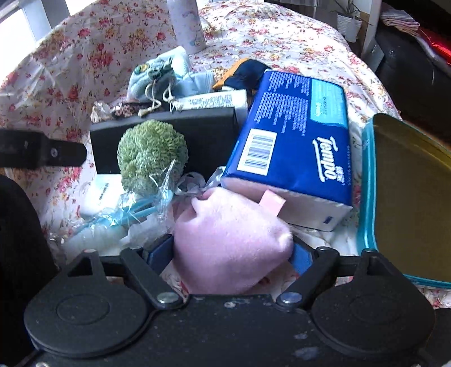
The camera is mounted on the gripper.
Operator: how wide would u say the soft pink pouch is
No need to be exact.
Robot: Approx. 0.07 m.
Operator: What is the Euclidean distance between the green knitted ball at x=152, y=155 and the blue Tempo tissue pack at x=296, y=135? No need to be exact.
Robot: Approx. 0.11 m.
